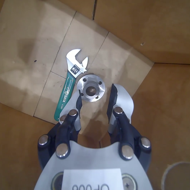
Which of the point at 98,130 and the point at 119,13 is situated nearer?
the point at 119,13

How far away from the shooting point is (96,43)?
5.77 inches

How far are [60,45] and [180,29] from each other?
0.16 meters

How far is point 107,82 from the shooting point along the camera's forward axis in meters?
0.17

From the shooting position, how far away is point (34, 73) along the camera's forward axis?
0.16 metres

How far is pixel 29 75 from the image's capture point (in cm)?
16.2

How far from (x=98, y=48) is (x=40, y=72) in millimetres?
119

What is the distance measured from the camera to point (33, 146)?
148 mm

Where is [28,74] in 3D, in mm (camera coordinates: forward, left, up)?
(161, 128, 39)

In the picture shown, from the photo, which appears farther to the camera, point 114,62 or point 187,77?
point 114,62

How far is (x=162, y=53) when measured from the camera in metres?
0.11

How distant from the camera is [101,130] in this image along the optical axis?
0.21 m

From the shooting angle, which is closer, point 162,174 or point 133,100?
point 162,174

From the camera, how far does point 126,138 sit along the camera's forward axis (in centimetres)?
6.3

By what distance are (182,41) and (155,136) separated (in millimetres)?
112

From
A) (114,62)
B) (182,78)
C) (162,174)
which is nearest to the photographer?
(162,174)

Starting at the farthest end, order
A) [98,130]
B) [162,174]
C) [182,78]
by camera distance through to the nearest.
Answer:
[98,130]
[182,78]
[162,174]

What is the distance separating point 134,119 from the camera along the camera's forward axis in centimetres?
15.5

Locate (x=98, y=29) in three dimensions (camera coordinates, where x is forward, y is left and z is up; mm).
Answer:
(138, -5, 112)

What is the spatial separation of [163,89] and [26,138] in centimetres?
24.4

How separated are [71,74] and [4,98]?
15.3cm

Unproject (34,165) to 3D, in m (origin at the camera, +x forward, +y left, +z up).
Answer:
(0.127, 0.092, -0.108)

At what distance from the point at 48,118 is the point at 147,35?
0.764 feet
